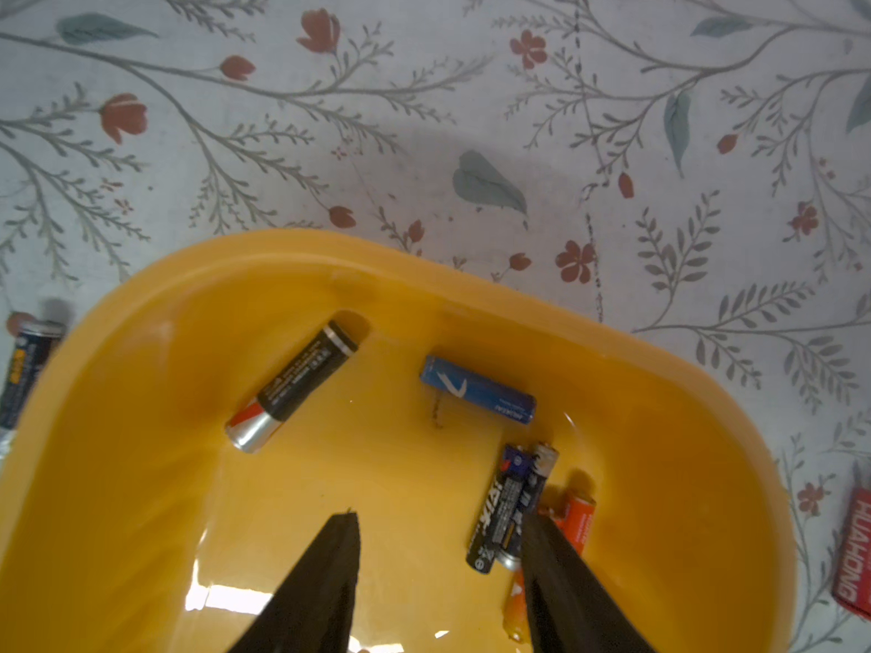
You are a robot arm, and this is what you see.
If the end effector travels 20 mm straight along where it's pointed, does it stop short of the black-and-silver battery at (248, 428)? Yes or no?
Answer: yes
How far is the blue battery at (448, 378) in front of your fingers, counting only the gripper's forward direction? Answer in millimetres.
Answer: approx. 49 mm
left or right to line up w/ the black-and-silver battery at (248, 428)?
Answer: left
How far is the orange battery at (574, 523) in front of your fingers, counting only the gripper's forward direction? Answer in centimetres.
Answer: approx. 3.2 cm
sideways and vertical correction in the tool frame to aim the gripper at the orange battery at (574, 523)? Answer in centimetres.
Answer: 5.0 cm right; 3.7 cm down
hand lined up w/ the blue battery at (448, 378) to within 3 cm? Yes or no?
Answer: yes
